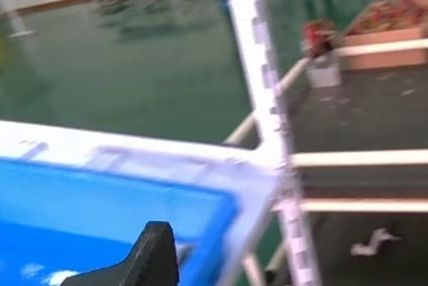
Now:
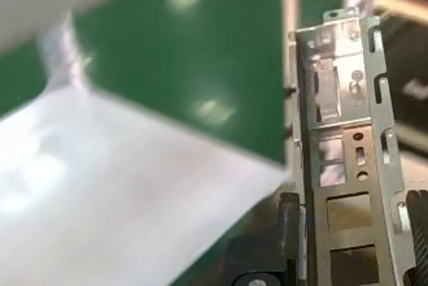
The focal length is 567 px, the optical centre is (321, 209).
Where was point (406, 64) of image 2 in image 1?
[346, 230]
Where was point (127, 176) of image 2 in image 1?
out of view
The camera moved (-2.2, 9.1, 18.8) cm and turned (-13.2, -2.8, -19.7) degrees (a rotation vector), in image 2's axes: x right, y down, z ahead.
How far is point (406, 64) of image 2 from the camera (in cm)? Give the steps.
In image 1: (346, 230)
Lens distortion: small
Corrected for the turn = (346, 230) rotated by (13.2, 2.8, 19.7) degrees = (388, 113)
Disparity in y = 113 − 64 = 49 px
Pixels from centre = 113 − 209 = -96 px
Depth = (focal length × move down − pixels from centre × move ahead) ÷ disparity = (567 × 9.1 − (-96) × 18.8) ÷ 49 = (5159.7 − (-1804.8)) ÷ 49 = 6964.5 ÷ 49 = 142.1 cm
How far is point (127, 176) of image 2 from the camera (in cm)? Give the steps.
In image 1: out of view, so can't triangulate
Depth ≈ 72.0 cm
